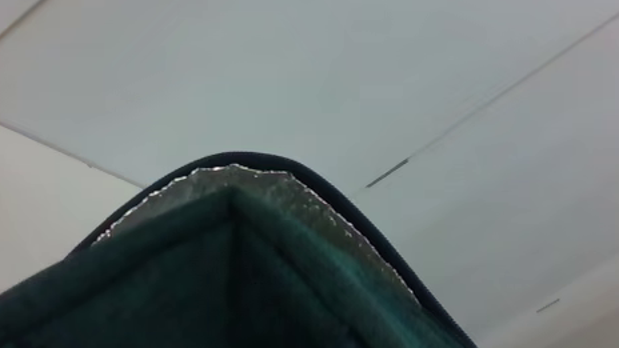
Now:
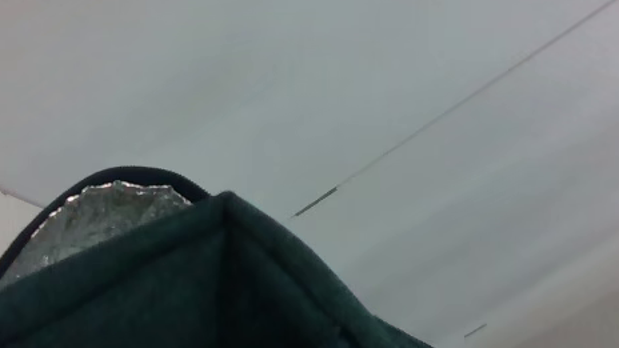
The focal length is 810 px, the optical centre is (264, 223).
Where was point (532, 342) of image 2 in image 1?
[608, 317]
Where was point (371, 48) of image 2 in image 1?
[444, 17]
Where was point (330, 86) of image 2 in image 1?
[402, 56]
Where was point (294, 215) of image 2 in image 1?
[365, 186]
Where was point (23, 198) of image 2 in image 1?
[107, 170]
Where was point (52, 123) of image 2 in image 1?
[133, 97]
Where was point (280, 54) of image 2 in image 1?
[353, 25]
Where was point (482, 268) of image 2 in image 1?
[556, 241]
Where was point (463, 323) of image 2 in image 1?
[536, 297]
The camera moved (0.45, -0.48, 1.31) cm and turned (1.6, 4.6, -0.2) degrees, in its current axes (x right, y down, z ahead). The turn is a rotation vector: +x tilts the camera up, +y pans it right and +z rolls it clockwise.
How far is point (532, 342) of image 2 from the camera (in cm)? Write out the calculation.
Match in image 1: (608, 317)
Lens distortion: small
With the camera's turn undone = (608, 317) rotated by (-1.6, -4.6, 0.2) degrees = (534, 338)
Disparity in y = 338 − 342 = -4 px, too small to triangulate
Estimated depth ≈ 153.7 cm
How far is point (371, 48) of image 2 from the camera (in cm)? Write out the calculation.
Match in image 1: (444, 17)
Lens distortion: small
With the camera's turn undone = (444, 17) rotated by (-1.6, -4.6, 0.2) degrees = (377, 44)
Disparity in x = 377 − 371 = 6 px, too small to triangulate
Estimated depth ≈ 54.8 cm
